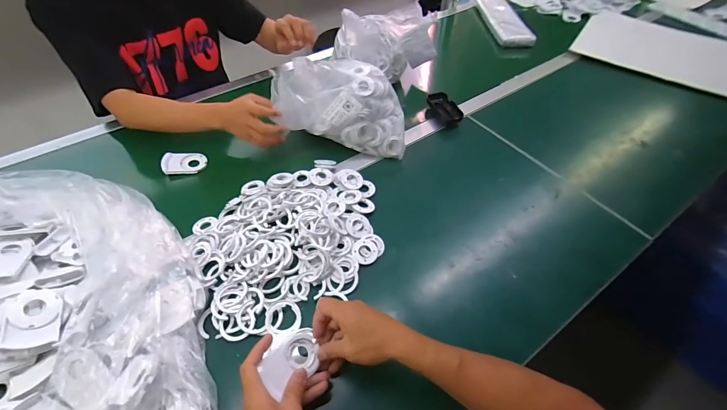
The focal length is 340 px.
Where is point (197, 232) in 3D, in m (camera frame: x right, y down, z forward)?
(-0.297, 0.050, 0.617)

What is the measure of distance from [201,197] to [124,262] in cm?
74.4

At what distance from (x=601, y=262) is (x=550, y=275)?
0.333ft

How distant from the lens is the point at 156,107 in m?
0.729

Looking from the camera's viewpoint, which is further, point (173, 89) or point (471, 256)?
point (173, 89)

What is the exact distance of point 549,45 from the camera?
106.1 cm

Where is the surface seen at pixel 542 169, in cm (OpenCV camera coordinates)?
(37.7, -7.5, 72.5)

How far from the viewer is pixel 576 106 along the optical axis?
1.043 metres

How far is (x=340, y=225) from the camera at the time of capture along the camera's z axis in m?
0.607

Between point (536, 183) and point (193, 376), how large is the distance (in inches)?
26.71

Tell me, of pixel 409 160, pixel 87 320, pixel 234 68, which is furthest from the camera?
pixel 234 68

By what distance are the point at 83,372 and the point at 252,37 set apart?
86.1 centimetres

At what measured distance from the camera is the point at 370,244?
1.953 feet

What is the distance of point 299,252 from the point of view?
0.581 m

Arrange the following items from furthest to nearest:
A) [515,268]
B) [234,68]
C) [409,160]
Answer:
[234,68], [409,160], [515,268]

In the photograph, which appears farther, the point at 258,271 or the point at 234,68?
the point at 234,68

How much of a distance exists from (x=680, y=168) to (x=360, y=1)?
217.4cm

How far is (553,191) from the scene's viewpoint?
0.686 metres

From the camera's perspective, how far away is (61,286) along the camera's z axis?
1.687ft

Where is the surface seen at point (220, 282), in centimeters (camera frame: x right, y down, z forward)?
(-22.8, 12.4, 54.9)

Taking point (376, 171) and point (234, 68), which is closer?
point (376, 171)

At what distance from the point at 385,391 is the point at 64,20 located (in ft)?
3.046

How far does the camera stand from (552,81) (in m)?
1.096
